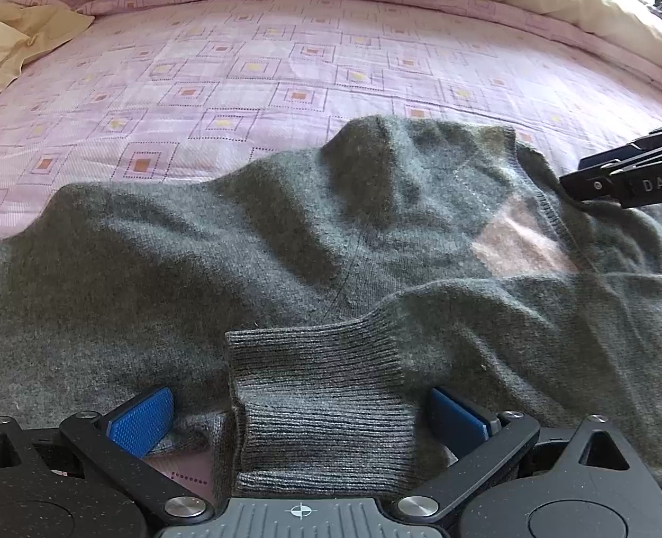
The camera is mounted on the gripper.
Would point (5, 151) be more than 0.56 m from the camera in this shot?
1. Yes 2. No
2

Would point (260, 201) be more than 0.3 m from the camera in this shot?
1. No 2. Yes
1

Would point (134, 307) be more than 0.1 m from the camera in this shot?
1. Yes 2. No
1

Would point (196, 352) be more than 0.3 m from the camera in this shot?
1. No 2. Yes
1

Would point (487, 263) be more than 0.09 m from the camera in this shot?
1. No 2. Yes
2

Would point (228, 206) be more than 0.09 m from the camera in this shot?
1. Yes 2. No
1

